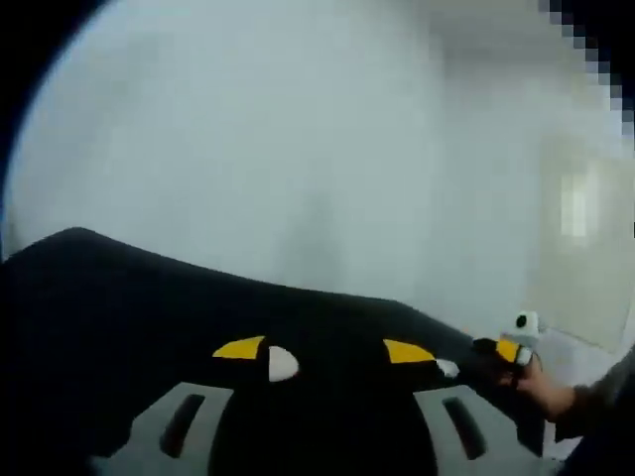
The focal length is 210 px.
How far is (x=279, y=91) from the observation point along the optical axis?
41.8 centimetres

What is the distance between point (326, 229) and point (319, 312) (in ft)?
0.800

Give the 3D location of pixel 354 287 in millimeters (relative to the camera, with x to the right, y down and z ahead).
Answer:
(105, 148, 714)

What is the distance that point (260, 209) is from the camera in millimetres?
485

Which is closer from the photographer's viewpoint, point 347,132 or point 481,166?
point 347,132

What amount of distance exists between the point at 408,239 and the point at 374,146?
399mm

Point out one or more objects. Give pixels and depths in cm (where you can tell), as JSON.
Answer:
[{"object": "black counter", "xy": [99, 317]}, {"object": "pale wall", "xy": [298, 149], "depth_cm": 49.0}, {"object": "small white earphone", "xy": [282, 365], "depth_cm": 19.2}]

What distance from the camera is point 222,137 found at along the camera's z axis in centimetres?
38.9

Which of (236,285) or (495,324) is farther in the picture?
(495,324)

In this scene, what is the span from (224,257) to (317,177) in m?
0.315

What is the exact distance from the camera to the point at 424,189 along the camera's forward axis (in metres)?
0.786

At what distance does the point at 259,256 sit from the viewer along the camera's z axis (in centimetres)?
51.3

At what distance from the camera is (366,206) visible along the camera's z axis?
64.6 cm

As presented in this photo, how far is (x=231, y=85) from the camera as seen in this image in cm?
35.4

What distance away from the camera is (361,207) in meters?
0.637

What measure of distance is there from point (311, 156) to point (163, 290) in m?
0.454

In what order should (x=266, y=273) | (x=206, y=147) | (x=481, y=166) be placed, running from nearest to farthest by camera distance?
(x=206, y=147)
(x=266, y=273)
(x=481, y=166)

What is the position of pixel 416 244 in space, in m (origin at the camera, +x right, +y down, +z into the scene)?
(0.393, 0.000, 0.840)
